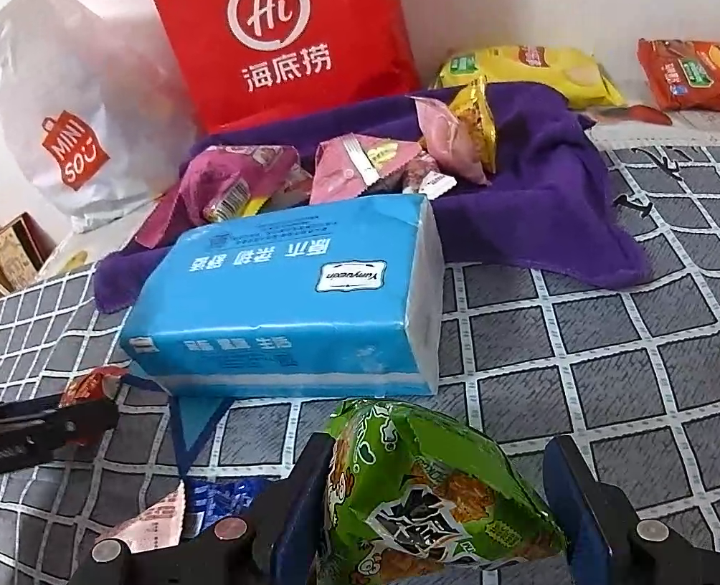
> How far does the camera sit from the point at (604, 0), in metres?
Somewhere near 0.368 m.
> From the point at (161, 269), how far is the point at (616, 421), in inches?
Roughly 9.4 in in a straight line.
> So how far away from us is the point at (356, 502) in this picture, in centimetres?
8.2 cm, roughly.
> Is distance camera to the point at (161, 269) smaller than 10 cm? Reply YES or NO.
NO
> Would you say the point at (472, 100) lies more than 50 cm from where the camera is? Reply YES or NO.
NO
